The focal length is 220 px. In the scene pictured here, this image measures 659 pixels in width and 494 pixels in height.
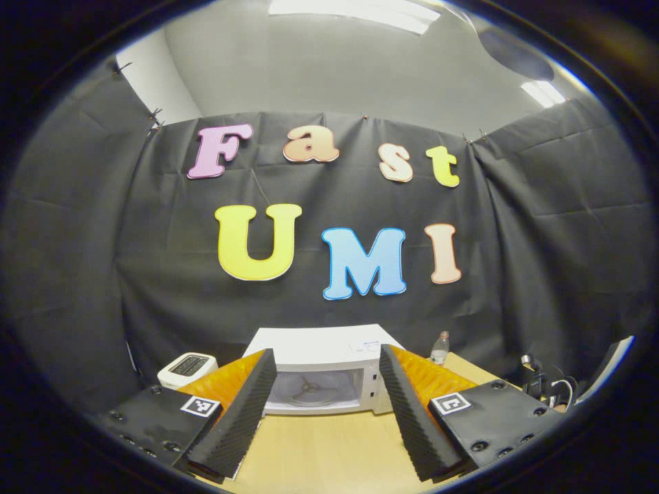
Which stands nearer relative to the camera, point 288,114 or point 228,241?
point 228,241

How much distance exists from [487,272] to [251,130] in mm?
1414

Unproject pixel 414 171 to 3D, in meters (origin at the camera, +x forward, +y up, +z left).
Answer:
(0.986, 0.429, -0.425)

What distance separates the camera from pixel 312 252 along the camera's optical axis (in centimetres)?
85.0

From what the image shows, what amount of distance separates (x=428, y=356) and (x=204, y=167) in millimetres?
1424

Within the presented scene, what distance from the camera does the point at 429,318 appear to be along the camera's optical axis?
2.906 ft

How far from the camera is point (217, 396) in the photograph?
7.3cm

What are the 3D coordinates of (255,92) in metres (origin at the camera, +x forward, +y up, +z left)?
(1.756, 1.967, 0.805)

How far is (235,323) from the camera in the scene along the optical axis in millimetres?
737

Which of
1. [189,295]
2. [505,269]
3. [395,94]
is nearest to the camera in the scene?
[189,295]

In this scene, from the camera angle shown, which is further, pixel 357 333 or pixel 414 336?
pixel 414 336

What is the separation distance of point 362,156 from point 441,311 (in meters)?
0.90

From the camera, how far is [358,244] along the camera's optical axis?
35.13 inches

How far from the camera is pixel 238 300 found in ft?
2.48

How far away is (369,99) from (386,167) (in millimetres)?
1651

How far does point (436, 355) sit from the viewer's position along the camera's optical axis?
2.091 feet

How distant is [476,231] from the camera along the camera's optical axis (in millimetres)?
977

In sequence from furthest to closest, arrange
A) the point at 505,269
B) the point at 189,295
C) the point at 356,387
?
the point at 505,269
the point at 189,295
the point at 356,387

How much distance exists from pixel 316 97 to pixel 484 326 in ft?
8.81

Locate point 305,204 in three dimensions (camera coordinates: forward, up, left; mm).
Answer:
(871, 194, 95)

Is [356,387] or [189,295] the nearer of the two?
[356,387]

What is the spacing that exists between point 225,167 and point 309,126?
1.502 feet

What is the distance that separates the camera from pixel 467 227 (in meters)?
0.99
